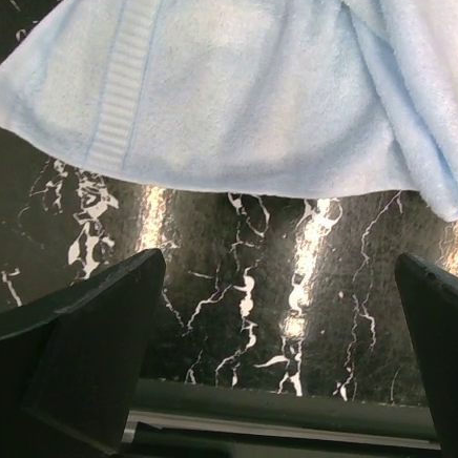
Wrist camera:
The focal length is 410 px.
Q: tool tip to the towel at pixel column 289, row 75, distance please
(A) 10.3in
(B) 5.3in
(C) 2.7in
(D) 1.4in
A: (B)
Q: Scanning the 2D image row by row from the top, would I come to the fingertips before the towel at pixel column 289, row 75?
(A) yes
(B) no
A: (B)
